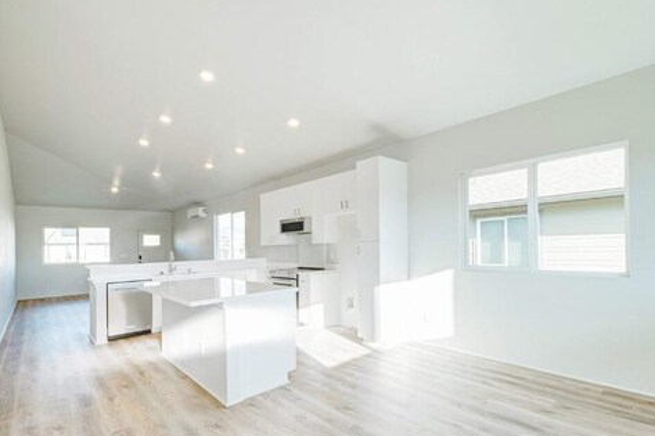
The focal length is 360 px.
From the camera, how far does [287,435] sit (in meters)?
2.37

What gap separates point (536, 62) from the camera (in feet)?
10.5

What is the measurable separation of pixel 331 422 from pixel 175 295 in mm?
1539

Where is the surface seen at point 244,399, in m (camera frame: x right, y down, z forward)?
(-0.68, 1.46, 2.87)

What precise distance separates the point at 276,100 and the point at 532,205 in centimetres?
300

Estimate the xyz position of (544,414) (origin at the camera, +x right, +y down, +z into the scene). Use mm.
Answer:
(1578, 1439, 2745)

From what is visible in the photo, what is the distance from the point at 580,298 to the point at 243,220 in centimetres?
656

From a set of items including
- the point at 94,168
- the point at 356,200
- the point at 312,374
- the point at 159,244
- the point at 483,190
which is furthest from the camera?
the point at 159,244

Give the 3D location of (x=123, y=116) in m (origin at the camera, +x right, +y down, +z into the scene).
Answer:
(-2.97, -1.47, 5.12)

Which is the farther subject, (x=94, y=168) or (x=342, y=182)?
(x=94, y=168)

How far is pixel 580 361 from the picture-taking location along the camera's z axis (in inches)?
133

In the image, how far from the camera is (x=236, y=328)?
287 cm

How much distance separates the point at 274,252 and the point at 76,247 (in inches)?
249

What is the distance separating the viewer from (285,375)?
324cm

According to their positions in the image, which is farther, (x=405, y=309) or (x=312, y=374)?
(x=405, y=309)

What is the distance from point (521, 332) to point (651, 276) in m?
1.18

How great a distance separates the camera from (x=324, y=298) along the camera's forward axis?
5462mm

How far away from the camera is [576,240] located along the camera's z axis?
138 inches

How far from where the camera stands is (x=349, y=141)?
517 centimetres

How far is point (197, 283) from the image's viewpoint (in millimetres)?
3768

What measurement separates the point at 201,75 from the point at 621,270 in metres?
4.42

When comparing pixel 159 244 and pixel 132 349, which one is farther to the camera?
pixel 159 244

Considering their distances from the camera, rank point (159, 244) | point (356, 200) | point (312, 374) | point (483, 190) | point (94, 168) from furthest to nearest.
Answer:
1. point (159, 244)
2. point (94, 168)
3. point (356, 200)
4. point (483, 190)
5. point (312, 374)
